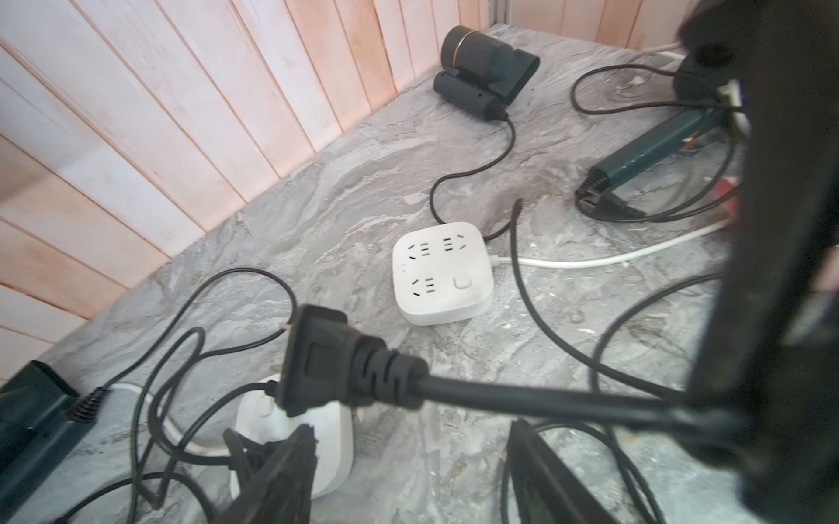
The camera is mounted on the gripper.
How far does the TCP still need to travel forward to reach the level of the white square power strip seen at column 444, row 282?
18.2 centimetres
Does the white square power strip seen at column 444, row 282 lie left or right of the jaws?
right
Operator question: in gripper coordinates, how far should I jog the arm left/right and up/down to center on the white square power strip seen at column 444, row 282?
right: 3.1 centimetres / down: 5.1 centimetres
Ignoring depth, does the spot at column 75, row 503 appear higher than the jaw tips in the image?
no
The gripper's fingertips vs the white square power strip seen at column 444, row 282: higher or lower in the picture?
lower
